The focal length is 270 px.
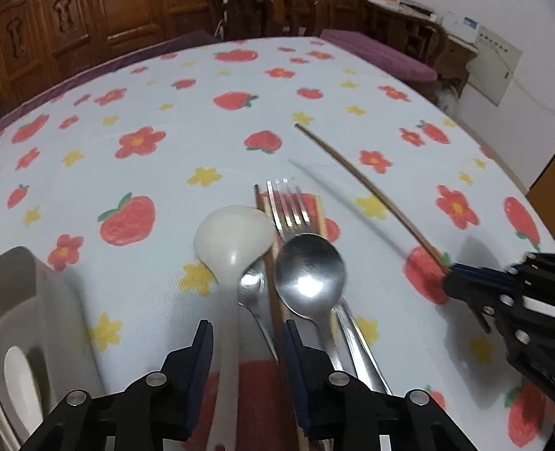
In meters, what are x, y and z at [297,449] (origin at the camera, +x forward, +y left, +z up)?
(0.109, -0.015, -0.118)

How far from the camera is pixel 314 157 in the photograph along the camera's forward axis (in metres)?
0.248

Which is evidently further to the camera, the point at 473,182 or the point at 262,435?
the point at 473,182

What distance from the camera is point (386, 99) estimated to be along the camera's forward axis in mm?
358

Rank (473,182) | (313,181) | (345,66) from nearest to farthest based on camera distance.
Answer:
1. (313,181)
2. (473,182)
3. (345,66)

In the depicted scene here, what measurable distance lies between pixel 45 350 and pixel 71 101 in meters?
0.449

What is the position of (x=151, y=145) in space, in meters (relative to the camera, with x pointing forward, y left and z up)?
(0.246, 0.125, 0.085)

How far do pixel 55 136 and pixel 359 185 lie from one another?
15.16 inches

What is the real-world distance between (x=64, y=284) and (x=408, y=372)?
23.0 centimetres

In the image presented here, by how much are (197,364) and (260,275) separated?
0.301 ft

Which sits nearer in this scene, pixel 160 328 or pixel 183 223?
pixel 160 328

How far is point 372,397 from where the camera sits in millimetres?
63

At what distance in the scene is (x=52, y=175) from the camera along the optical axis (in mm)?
218

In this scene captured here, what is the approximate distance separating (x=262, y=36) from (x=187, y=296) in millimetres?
728

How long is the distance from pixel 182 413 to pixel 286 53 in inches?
21.47

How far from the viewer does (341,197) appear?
22.0cm

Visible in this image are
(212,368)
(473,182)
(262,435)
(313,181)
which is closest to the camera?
(262,435)

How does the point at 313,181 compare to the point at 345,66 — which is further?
the point at 345,66

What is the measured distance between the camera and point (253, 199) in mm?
210

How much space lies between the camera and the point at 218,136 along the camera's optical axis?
0.841 feet

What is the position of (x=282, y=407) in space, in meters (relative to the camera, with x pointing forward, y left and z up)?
(0.124, -0.005, -0.098)

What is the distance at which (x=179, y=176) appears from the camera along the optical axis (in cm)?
22.0

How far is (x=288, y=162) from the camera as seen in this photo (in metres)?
0.240
